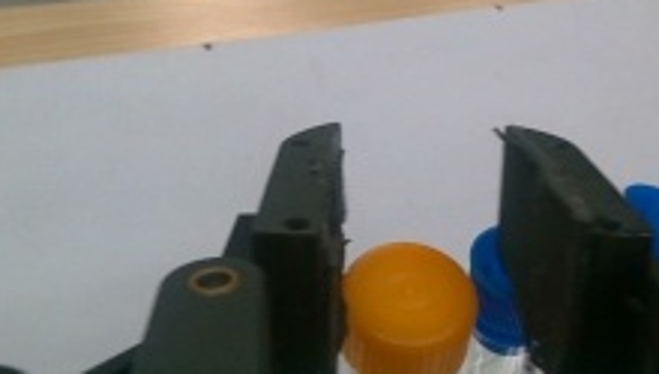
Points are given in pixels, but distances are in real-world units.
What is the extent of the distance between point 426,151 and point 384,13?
0.556 feet

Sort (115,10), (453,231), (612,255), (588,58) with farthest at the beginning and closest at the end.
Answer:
(115,10) > (588,58) > (453,231) > (612,255)

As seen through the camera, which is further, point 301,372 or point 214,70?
point 214,70

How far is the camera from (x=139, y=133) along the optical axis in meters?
0.31

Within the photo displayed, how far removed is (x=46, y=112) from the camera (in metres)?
0.32

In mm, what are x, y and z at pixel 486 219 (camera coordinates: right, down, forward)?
(71, 15, 289)

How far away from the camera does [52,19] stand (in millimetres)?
411

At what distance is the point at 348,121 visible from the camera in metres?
0.33

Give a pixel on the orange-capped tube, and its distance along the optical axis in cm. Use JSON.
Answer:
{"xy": [408, 357], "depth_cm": 7.8}

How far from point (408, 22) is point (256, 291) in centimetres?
36.4

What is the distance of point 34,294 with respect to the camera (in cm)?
24.1

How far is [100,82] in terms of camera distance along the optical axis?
336 millimetres

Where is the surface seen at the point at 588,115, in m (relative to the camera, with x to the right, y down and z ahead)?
(0.144, -0.040, 0.355)

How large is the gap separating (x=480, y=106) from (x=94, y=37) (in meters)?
0.24

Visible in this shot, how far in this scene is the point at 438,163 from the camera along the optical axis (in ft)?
1.03

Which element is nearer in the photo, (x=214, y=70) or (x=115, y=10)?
(x=214, y=70)

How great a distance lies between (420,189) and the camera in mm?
300

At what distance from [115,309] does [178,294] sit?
0.598ft
